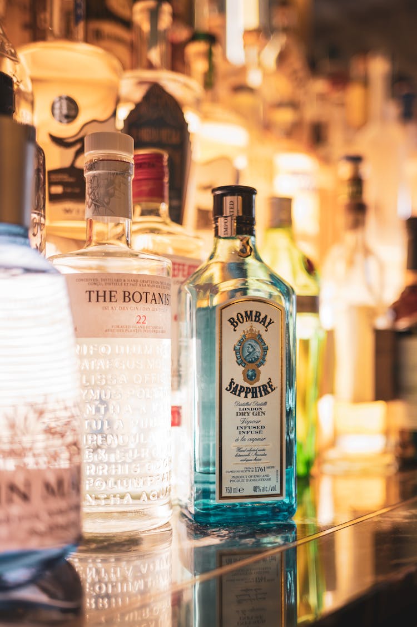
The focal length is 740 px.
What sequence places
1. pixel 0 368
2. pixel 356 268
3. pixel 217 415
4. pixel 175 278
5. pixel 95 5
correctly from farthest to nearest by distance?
1. pixel 356 268
2. pixel 95 5
3. pixel 175 278
4. pixel 217 415
5. pixel 0 368

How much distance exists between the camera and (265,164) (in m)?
1.09

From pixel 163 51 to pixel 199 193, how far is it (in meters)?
0.17

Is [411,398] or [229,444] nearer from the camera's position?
[229,444]

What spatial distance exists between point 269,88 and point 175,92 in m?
0.40

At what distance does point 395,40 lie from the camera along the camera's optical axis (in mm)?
1614

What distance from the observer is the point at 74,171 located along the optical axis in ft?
2.39

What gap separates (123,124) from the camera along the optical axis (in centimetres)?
79

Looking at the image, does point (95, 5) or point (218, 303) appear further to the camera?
point (95, 5)

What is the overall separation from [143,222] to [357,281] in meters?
0.40

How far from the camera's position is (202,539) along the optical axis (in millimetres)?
562

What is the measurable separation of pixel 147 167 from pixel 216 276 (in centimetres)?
14

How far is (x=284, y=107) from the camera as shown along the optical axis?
1.12 metres

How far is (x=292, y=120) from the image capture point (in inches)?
44.9

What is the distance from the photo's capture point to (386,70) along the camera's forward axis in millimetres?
1317

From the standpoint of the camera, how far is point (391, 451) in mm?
954

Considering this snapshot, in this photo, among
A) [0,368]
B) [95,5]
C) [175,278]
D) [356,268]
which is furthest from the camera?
[356,268]

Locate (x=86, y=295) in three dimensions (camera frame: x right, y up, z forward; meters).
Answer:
(-0.09, 0.01, 0.55)

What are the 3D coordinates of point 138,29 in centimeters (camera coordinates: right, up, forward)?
(-8, 33, 86)

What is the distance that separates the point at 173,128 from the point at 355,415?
0.43 m

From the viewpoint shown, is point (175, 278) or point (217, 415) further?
point (175, 278)

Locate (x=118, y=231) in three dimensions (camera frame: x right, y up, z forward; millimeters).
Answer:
(-72, 65, 595)

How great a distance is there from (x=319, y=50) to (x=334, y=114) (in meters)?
0.38
